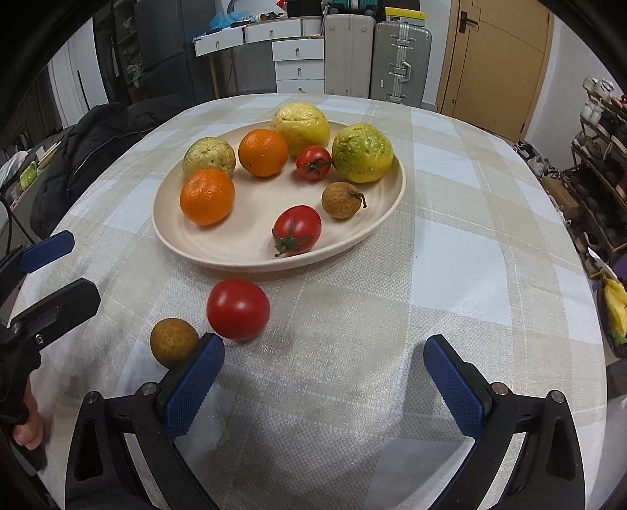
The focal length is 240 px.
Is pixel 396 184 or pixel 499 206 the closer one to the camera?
pixel 396 184

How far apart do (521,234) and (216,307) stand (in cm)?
24.5

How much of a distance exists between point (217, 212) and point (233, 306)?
0.253 ft

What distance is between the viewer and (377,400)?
0.328ft

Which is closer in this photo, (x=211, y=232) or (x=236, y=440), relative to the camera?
(x=236, y=440)

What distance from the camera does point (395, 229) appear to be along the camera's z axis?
0.530 feet

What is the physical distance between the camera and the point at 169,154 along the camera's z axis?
24.6 centimetres

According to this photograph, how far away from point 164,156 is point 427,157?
33.2 cm

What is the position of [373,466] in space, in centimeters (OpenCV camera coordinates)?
(2.2, 8.8, 8.1)

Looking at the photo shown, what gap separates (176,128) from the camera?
0.310 m

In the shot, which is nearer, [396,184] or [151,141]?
[396,184]

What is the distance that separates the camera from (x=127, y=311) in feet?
0.399

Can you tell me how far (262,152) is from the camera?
162 mm

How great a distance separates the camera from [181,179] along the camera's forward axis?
0.579ft

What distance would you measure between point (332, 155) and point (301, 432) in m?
0.179

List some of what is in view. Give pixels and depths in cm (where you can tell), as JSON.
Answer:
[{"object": "cream plate", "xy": [251, 257]}, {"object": "loose tomato", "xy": [238, 309], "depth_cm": 9.9}, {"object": "dark jacket", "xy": [98, 144]}, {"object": "loose longan", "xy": [173, 342], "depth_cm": 9.0}]

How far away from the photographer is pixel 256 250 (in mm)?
146

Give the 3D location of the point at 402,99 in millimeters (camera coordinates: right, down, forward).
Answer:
(493, -1089, 1183)
